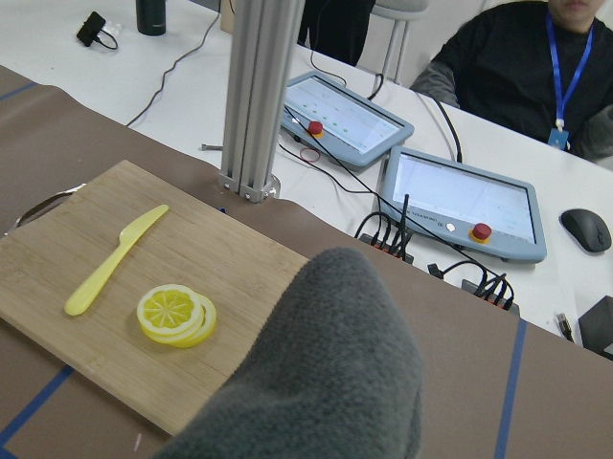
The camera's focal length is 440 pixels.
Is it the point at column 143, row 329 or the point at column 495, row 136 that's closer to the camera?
the point at column 143, row 329
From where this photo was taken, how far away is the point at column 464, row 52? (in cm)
131.9 centimetres
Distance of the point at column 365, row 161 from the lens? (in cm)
84.5 centimetres
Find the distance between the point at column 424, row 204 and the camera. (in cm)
78.7 centimetres
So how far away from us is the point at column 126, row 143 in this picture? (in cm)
63.7 centimetres
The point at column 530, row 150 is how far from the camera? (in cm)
104.7 centimetres
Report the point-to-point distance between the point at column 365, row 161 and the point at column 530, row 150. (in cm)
46.6 centimetres
